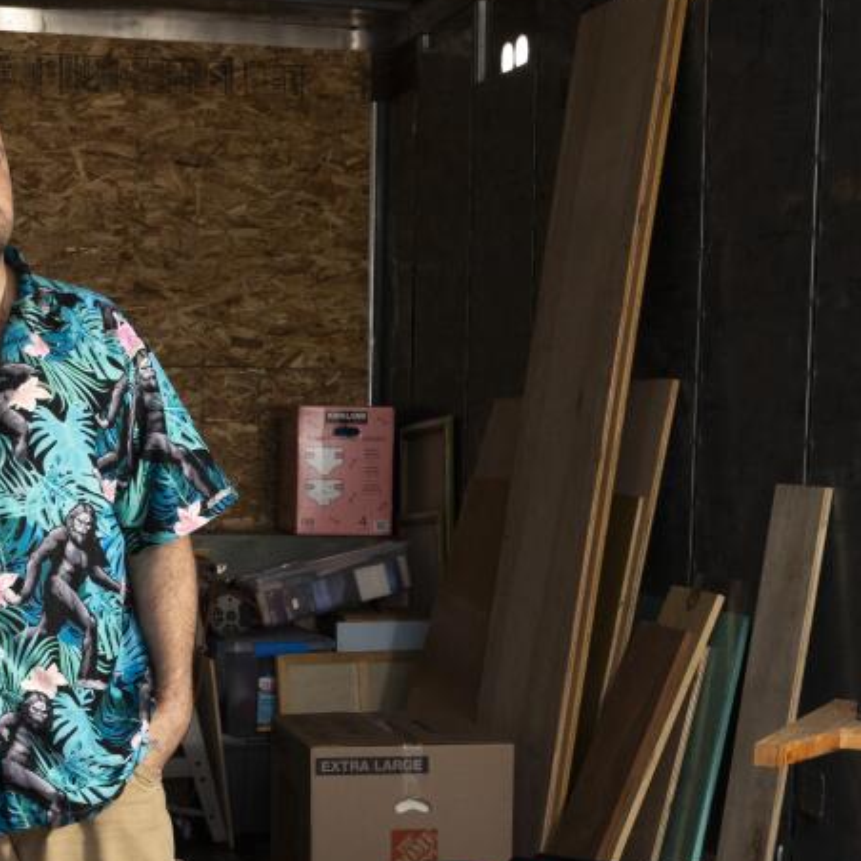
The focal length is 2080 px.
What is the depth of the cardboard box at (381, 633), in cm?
693.8
